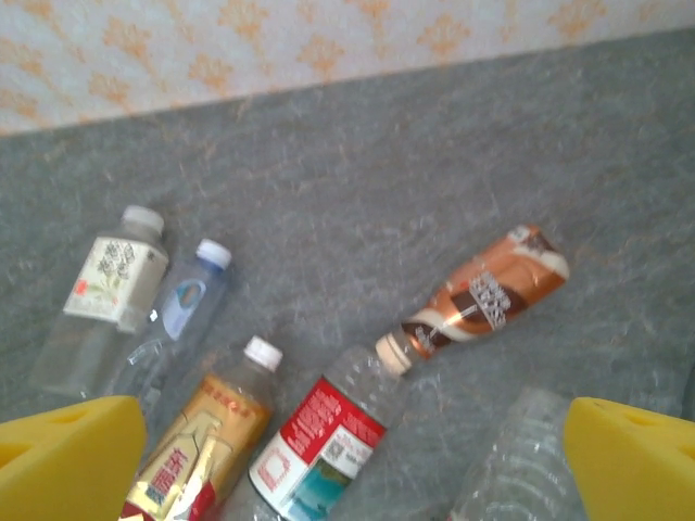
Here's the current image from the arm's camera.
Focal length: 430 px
depth of the spot at column 25, row 79 ... 53.6 centimetres
depth of the spot at column 237, row 111 ... 54.0 centimetres
depth of the spot at column 556, row 40 ... 48.1 centimetres
depth of the spot at column 636, row 447 ... 7.1 centimetres
depth of the spot at column 171, row 97 ... 55.9 centimetres
